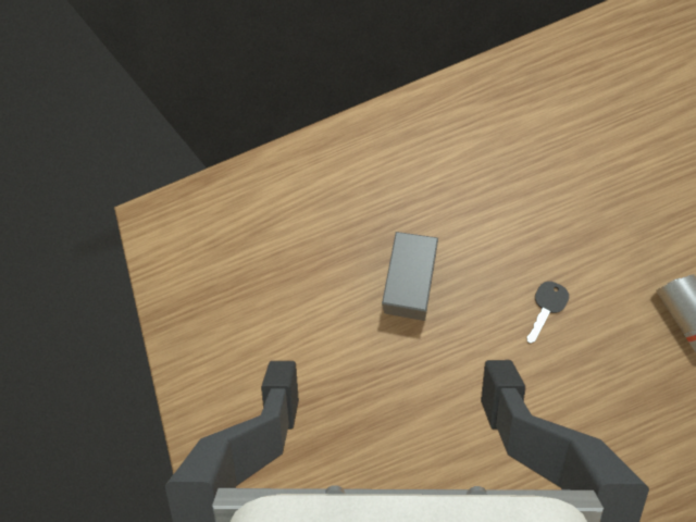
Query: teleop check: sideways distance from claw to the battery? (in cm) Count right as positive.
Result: 21.4
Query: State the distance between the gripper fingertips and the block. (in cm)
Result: 17.0
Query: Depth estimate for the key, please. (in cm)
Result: 34.7
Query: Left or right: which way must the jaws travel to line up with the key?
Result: right
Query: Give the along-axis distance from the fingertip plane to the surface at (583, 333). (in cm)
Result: 15.7
